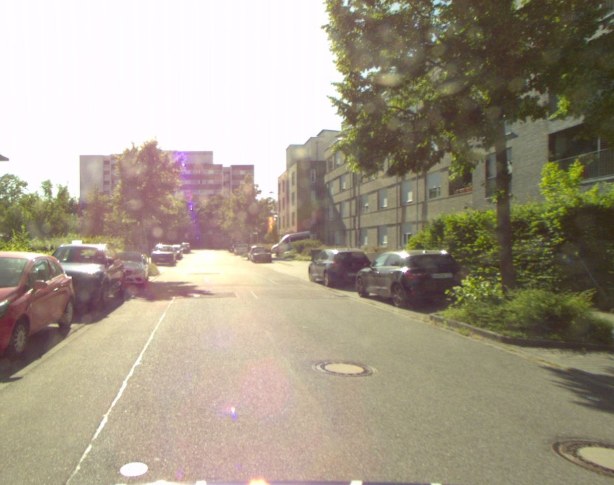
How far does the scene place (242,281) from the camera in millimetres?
20659

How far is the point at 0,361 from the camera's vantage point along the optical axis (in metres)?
5.14

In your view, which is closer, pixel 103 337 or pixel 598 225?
pixel 103 337

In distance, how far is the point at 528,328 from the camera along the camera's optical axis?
27.4ft

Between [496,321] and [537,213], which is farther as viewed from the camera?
[537,213]

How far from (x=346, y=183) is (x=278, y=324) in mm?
42326

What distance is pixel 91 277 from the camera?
9.95 metres

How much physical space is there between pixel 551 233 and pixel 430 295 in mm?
3411

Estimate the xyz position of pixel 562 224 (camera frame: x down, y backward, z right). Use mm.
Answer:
(-386, -12324, 5638)

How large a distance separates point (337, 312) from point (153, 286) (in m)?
9.45

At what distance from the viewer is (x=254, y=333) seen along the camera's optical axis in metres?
8.54

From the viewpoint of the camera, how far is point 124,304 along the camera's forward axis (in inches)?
504

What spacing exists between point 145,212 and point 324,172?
4364cm

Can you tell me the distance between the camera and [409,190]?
3651 cm

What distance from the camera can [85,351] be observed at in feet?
22.6

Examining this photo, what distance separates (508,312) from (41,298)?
766cm

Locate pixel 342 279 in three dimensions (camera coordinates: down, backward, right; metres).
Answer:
(1.37, -17.69, 1.10)

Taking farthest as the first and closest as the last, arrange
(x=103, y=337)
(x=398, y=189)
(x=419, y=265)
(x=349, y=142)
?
(x=398, y=189) → (x=419, y=265) → (x=349, y=142) → (x=103, y=337)

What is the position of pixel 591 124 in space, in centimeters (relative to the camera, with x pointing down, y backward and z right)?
(-167, -775, 388)

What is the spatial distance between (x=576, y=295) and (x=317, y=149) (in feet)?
181

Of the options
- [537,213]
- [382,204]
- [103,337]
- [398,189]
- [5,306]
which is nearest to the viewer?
[5,306]

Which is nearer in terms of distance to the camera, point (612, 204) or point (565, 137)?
point (612, 204)

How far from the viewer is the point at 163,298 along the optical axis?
1436cm
